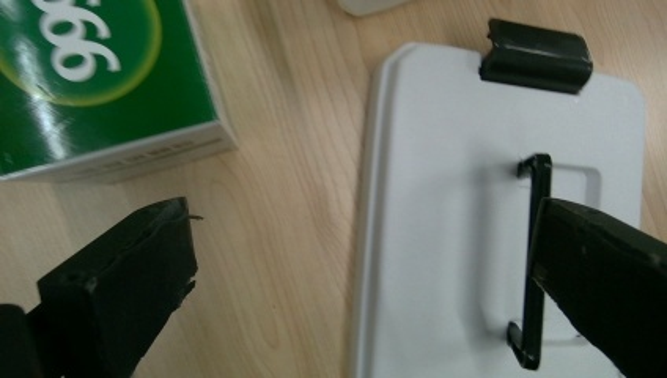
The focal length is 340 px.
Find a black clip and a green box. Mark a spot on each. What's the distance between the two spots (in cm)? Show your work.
Black clip: at (537, 54), depth: about 19.1 cm
Green box: at (95, 77), depth: about 11.6 cm
Offset in the image plane: about 20.1 cm
Depth offset = 19.1 - 11.6 = 7.5 cm
Distance = sqrt(offset in the image plane^2 + depth offset^2) = sqrt(20.1^2 + 7.5^2) = 21.5 cm
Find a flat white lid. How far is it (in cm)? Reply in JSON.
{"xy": [504, 237], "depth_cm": 20.1}
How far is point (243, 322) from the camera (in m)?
0.197
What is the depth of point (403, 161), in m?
0.188
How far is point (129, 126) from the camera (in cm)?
11.8
